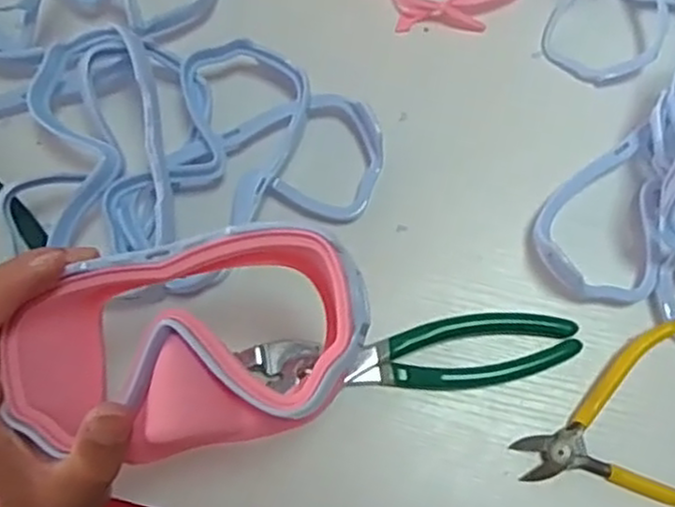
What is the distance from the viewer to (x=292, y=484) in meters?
0.401

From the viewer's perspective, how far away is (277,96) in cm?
48.2

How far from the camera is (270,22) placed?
46.8cm

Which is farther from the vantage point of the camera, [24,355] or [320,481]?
[320,481]

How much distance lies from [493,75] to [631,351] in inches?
7.25

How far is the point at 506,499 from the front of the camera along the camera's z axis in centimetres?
39.8

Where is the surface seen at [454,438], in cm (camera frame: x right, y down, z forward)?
(6.6, 10.4, 40.8)

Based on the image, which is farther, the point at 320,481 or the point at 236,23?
the point at 236,23

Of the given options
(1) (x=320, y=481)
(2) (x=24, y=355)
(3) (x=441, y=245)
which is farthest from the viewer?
(3) (x=441, y=245)

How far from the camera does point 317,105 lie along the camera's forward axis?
1.439 feet

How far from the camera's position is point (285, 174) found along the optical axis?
44.6cm

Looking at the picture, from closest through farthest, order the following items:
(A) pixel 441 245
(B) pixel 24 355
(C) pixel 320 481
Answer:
(B) pixel 24 355 < (C) pixel 320 481 < (A) pixel 441 245

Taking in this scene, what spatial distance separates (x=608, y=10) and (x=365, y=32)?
15.1cm

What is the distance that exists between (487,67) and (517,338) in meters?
0.168

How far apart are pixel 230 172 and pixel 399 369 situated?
151 millimetres

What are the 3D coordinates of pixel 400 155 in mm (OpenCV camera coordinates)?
(38, -58, 446)

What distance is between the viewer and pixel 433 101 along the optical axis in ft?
1.495

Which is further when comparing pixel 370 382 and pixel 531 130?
pixel 531 130

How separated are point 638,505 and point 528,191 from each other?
19.4 cm

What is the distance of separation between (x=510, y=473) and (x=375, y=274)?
13.7 centimetres

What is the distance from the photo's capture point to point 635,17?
0.466 metres

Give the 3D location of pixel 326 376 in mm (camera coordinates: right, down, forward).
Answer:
(-4, 46, 271)

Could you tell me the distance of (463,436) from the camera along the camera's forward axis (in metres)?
0.407
